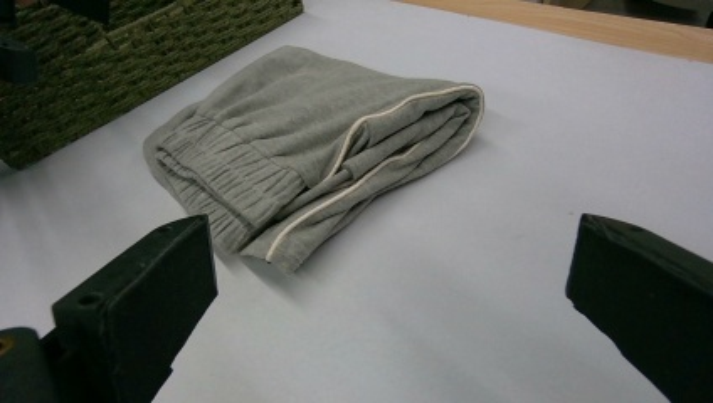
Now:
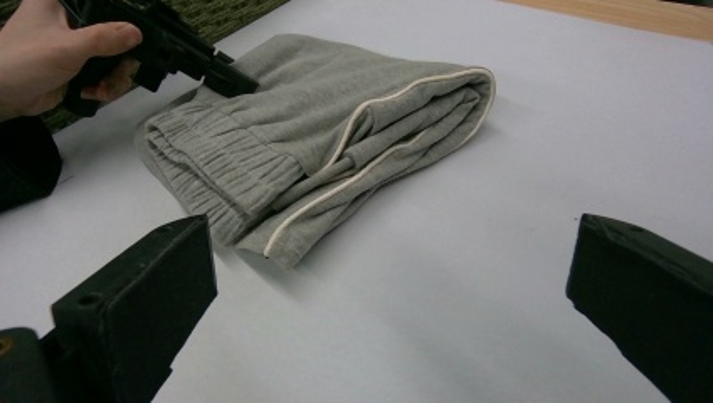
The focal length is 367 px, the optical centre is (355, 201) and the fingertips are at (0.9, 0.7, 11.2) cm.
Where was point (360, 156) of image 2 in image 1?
[357, 167]
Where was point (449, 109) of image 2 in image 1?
[441, 123]
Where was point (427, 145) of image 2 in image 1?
[421, 157]
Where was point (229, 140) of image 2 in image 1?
[233, 155]
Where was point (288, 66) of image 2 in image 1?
[289, 82]
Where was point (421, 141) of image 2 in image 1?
[414, 154]
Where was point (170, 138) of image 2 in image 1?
[177, 156]
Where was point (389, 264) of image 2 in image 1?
[385, 268]
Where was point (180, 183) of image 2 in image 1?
[188, 195]
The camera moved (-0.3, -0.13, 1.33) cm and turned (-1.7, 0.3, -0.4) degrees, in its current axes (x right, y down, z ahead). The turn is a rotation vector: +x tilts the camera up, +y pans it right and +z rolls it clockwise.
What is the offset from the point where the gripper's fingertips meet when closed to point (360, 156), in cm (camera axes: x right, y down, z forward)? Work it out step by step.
Match in image 1: (357, 167)
Lens distortion: small
With the camera's turn undone = (357, 167) rotated by (1.7, -0.3, 0.4) degrees = (355, 156)
Parallax in x = 355 - 360 = -5 px, too small to triangulate
Depth: about 21.5 cm
Right of the camera = (x - centre x) * depth / focal length = (360 - 355) * 21.5 / 367 = 0.3 cm
Down from the camera = (y - centre y) * depth / focal length = (156 - 201) * 21.5 / 367 = -2.6 cm
Offset = (right, down, depth) - fingertips = (0.3, -2.6, 21.5) - (0.9, 0.7, 11.2) = (-0.6, -3.3, 10.3) cm
If I closed now, would that point be between the fingertips? no
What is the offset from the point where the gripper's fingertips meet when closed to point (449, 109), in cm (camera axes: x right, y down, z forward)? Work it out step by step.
Match in image 1: (441, 123)
Lens distortion: small
With the camera's turn undone = (441, 123) rotated by (1.7, -0.3, 0.4) degrees = (440, 112)
Parallax in x = 440 - 449 = -9 px, too small to triangulate
Depth: about 23.1 cm
Right of the camera = (x - centre x) * depth / focal length = (449 - 355) * 23.1 / 367 = 5.9 cm
Down from the camera = (y - centre y) * depth / focal length = (109 - 201) * 23.1 / 367 = -5.8 cm
Offset = (right, down, depth) - fingertips = (5.9, -5.8, 23.1) - (0.9, 0.7, 11.2) = (5.0, -6.5, 11.9) cm
If I closed now, would that point be between the fingertips? no
